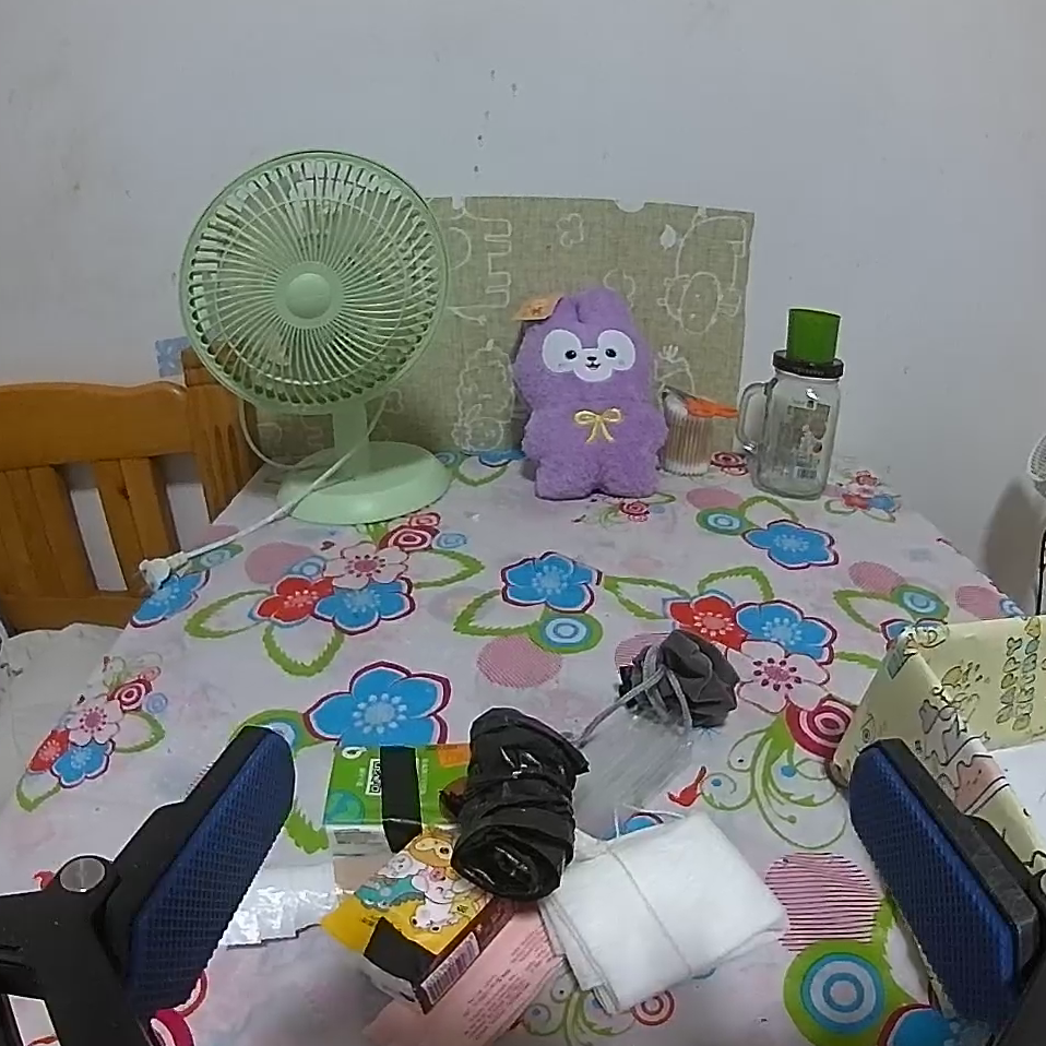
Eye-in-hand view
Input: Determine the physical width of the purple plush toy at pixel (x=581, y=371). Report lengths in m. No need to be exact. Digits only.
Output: 0.12
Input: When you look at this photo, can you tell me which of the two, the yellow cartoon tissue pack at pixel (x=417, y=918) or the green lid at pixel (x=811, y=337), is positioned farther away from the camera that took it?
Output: green lid
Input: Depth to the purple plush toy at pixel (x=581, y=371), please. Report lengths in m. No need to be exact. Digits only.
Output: 0.63
